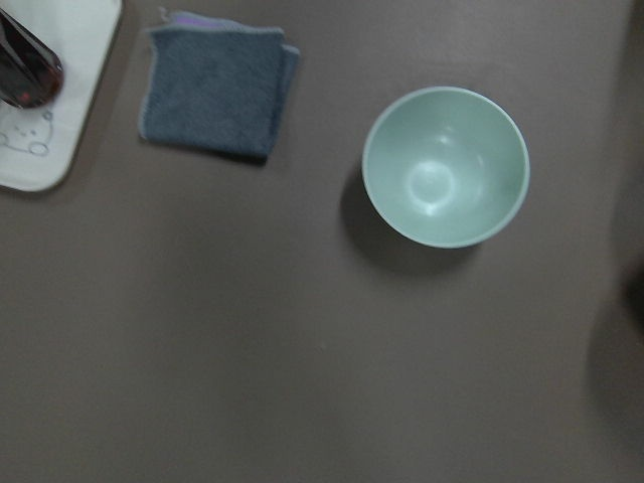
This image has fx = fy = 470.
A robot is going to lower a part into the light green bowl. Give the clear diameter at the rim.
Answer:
Roughly 12.4 centimetres.
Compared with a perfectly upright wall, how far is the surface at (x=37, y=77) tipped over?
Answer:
Roughly 13°.
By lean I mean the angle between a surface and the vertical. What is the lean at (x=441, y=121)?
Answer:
Roughly 40°.
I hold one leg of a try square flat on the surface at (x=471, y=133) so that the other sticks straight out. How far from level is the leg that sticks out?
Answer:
Roughly 36°.
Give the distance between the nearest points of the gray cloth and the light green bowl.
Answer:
Roughly 8.6 centimetres.
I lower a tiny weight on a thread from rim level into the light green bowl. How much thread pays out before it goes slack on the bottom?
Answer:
Roughly 4.7 centimetres.
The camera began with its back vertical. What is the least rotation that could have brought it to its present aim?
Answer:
Roughly 84°.
